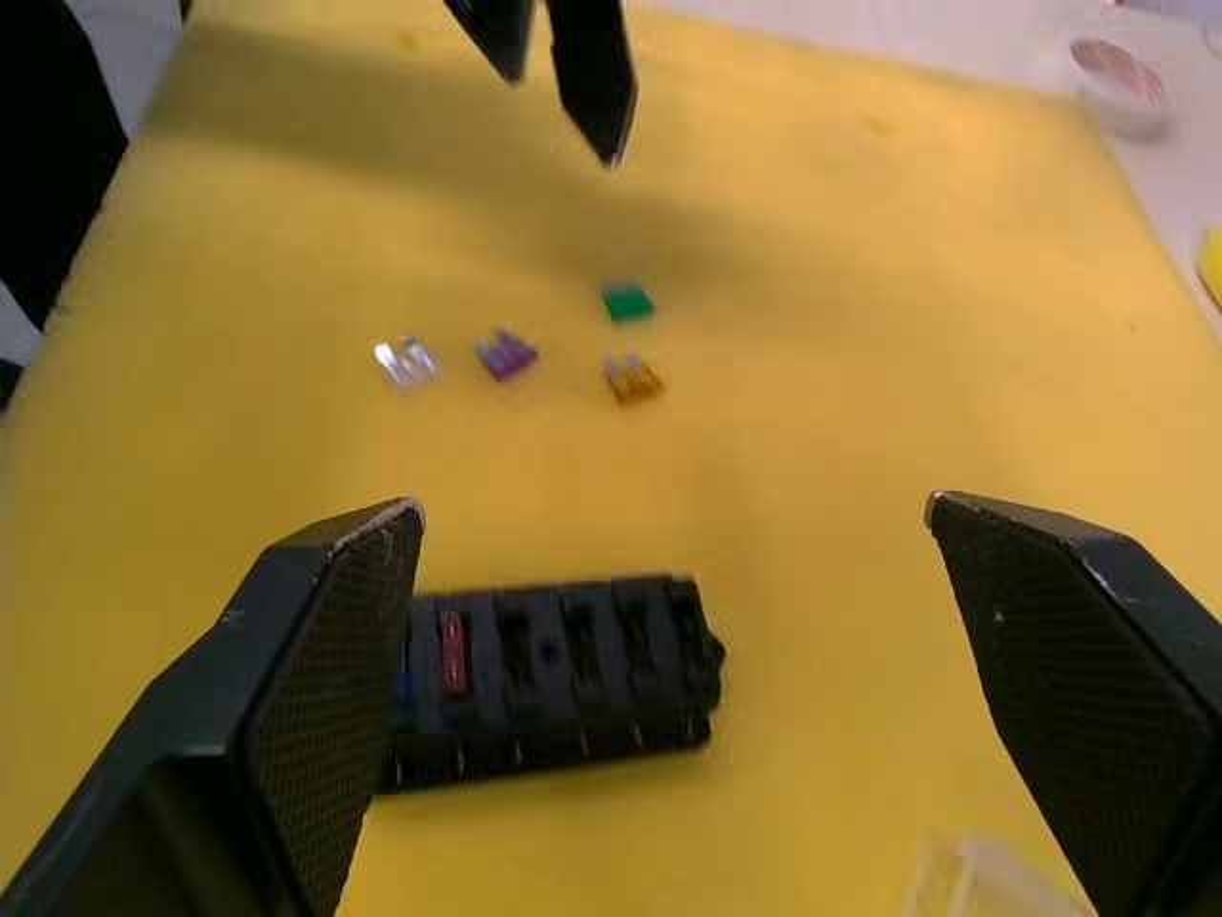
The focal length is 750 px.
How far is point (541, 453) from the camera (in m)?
0.246
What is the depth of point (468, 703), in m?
0.177
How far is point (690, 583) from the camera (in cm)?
20.3
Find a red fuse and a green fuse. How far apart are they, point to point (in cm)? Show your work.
Red fuse: at (447, 621), depth ≈ 18.4 cm
Green fuse: at (625, 300), depth ≈ 28.5 cm
Gap in the image plane ≈ 10.9 cm
Depth gap = 28.5 - 18.4 = 10.1 cm
Distance = √(gap in the image plane² + depth gap²) = √(10.9² + 10.1²) = 14.9 cm
